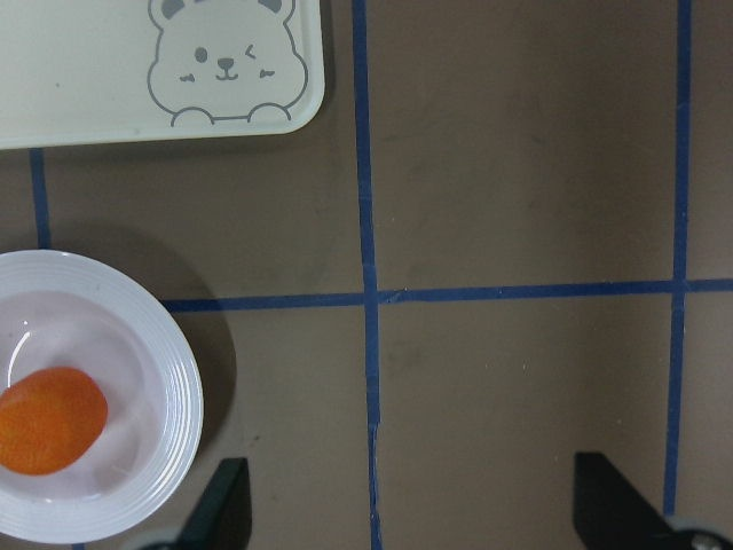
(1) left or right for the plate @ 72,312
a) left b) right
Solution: a
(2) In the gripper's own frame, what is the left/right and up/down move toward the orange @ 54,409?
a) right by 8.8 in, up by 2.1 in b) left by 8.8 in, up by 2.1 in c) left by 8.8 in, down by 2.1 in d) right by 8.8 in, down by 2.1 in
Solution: c
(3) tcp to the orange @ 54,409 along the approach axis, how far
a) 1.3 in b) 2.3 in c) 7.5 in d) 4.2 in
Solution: c
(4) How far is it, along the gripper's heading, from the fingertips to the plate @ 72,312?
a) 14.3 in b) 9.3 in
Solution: b
